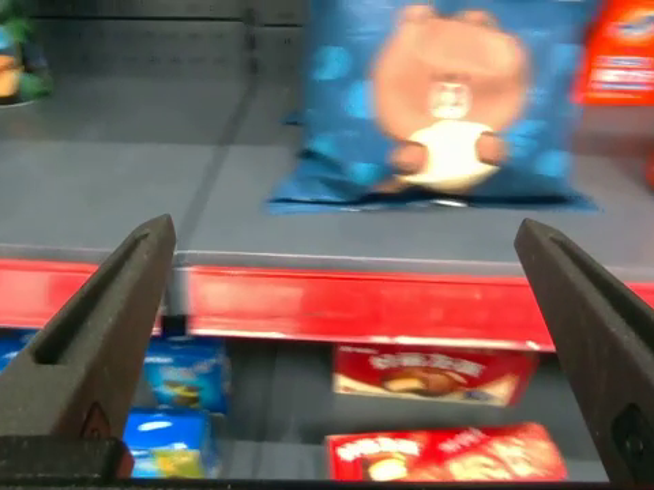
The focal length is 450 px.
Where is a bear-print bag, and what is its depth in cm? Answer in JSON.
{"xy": [442, 110], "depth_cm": 24.5}
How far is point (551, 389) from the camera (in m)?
0.650
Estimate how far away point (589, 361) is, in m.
0.090
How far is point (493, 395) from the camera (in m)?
0.630
